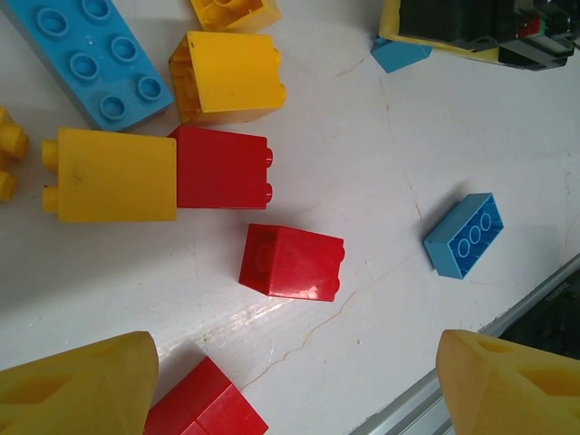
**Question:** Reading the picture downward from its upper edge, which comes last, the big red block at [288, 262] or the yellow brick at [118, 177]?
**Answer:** the big red block

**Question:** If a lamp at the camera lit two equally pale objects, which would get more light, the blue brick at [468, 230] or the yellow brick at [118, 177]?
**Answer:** the yellow brick

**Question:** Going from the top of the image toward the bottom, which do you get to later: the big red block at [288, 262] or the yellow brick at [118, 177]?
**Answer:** the big red block

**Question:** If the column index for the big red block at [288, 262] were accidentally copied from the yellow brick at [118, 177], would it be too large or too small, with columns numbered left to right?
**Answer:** too small

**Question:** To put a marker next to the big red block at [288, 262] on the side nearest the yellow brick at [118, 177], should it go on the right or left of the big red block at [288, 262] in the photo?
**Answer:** left

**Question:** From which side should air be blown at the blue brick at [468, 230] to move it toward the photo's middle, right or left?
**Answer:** right

